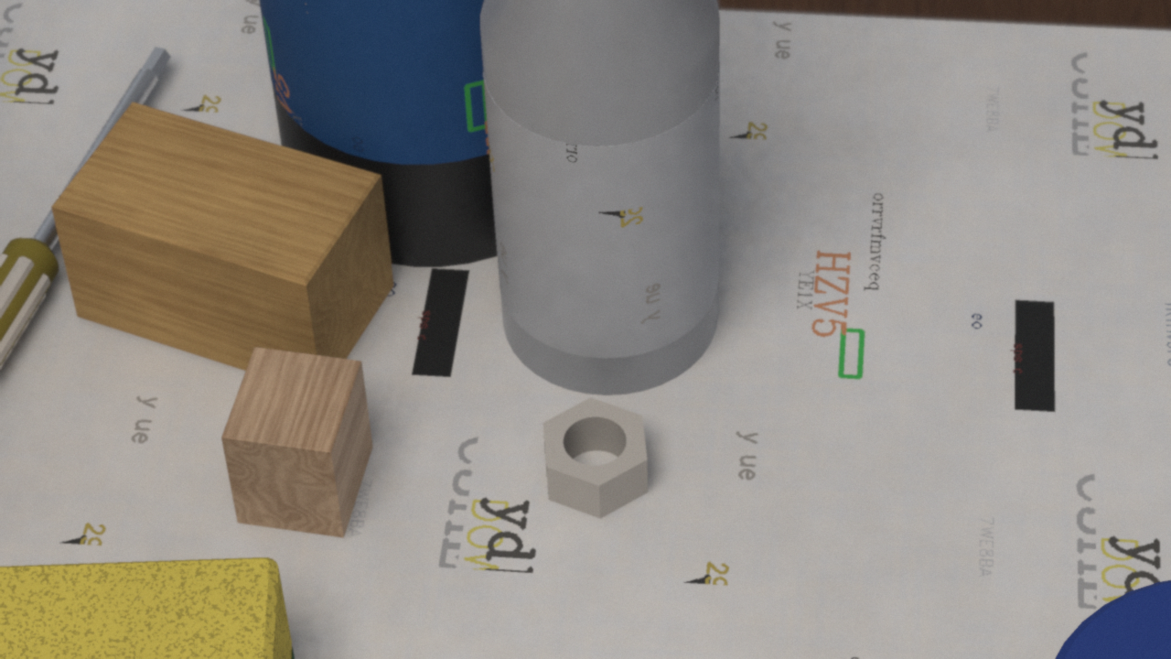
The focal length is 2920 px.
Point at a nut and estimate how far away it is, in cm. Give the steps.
Pixel: (596, 435)
Edges: (591, 397), (600, 518)
Size in the image = √((600 - 591)² + (518 - 397)²) = 121 px
Actual size ≈ 3.2 cm
Distance = focal length × actual size / size in the image = 2920 × 3.2 / 121 = 77.2 cm
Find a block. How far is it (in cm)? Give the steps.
Pixel: (298, 441)
Edges: (285, 529), (309, 354)
Size in the image = √((309 - 285)² + (529 - 354)²) = 177 px
Actual size ≈ 4.5 cm
Distance = focal length × actual size / size in the image = 2920 × 4.5 / 177 = 74.2 cm
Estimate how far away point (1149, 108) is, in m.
0.84
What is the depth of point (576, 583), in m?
0.73
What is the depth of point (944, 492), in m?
0.75
